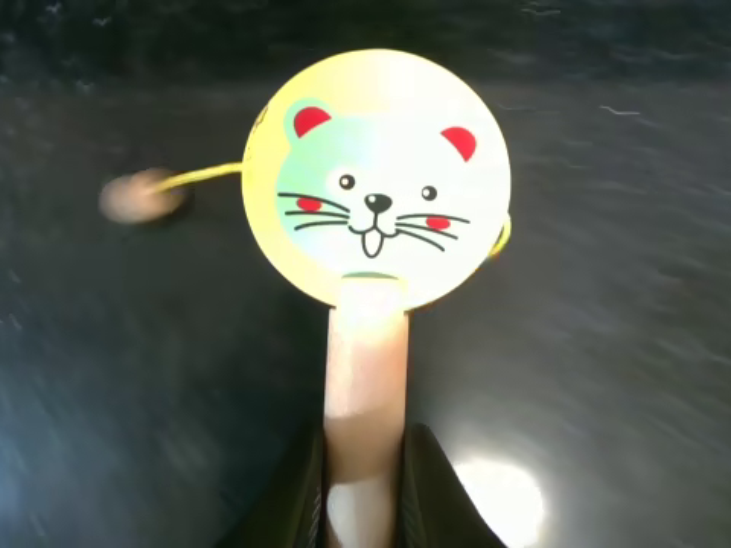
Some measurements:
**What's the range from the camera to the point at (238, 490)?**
Approx. 4.9 in

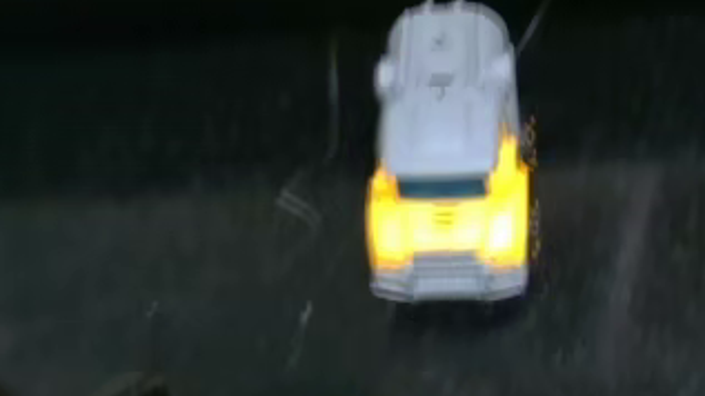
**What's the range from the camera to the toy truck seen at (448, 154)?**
Approx. 9.4 in

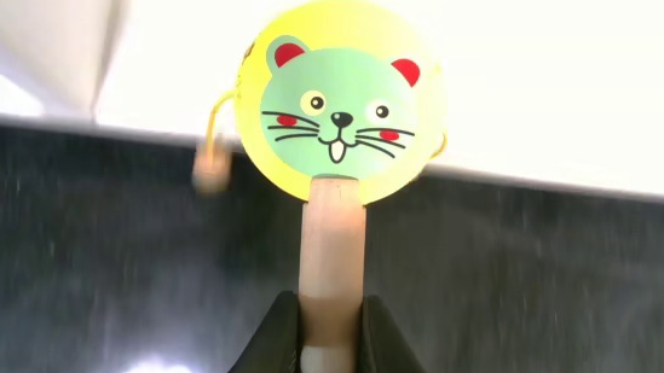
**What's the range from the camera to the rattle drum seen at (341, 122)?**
Approx. 3.7 in

